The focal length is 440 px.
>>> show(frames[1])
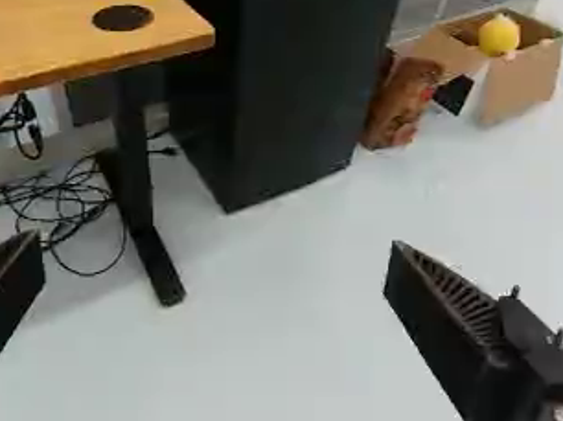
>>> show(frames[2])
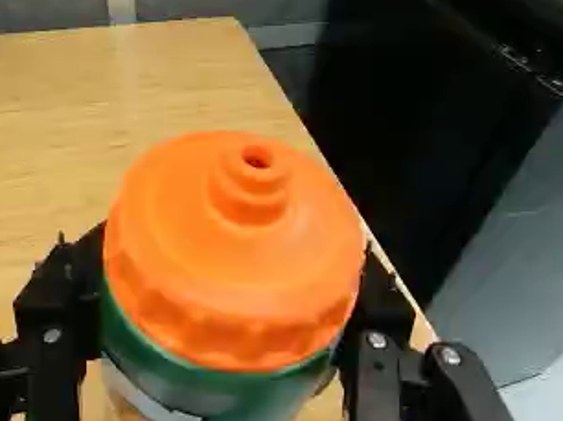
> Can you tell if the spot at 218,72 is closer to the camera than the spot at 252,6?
yes
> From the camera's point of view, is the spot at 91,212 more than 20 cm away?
yes
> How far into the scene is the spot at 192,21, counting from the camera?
62 cm
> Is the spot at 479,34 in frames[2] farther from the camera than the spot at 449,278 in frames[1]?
yes
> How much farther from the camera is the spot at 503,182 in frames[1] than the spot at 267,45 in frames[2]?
79 cm
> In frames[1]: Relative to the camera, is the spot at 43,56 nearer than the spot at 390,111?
yes
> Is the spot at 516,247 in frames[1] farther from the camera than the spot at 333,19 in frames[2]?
yes
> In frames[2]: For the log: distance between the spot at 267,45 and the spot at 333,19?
12 cm
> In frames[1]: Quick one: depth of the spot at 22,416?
85 cm
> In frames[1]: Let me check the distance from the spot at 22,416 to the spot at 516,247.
129 cm
